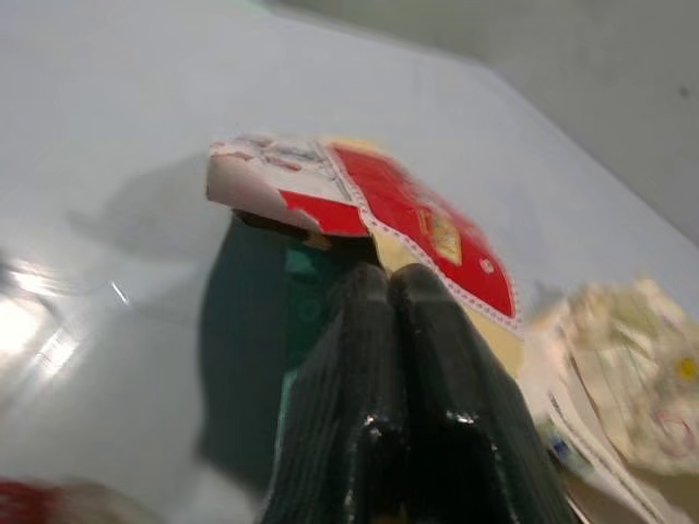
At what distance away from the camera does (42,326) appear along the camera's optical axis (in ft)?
0.378

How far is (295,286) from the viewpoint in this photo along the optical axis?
0.408ft

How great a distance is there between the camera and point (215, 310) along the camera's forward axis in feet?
0.468

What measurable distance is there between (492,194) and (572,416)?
7.58 inches

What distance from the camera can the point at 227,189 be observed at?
11.6cm

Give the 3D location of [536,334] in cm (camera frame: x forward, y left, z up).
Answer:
(21.8, -9.3, -3.9)

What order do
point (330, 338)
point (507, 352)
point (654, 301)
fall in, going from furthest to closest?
point (654, 301) → point (507, 352) → point (330, 338)

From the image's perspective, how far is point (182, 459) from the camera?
0.360 ft

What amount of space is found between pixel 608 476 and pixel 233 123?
0.211 meters

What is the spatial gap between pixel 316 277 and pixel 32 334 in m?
0.074

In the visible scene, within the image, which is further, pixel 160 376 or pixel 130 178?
pixel 130 178

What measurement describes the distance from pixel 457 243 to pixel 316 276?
0.057 metres

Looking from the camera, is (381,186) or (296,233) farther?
(381,186)

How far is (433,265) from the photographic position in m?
0.135

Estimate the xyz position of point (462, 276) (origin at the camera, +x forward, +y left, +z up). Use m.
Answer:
(0.145, -0.037, -0.007)

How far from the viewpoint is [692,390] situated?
0.194 m

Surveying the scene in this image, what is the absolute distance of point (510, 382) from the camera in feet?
0.223

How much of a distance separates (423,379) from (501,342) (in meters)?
0.085

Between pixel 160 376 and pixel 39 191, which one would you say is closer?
pixel 160 376

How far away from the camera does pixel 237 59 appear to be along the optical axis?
275mm

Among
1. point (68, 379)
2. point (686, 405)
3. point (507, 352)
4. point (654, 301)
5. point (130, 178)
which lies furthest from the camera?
point (654, 301)

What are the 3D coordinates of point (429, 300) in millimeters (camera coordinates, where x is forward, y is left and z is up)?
(76, -14, -8)

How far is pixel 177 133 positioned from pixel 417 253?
0.416ft
